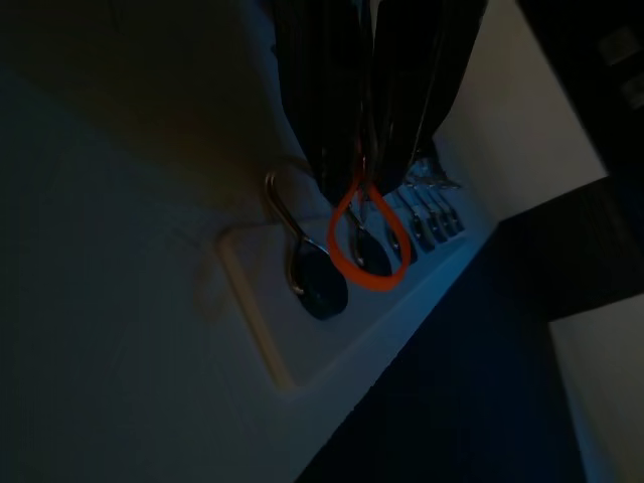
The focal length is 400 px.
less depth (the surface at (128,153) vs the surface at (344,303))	surface at (128,153)
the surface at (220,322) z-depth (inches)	3
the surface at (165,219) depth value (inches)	3
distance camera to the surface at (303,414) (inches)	3
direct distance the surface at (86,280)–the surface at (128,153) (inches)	1
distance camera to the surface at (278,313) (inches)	4
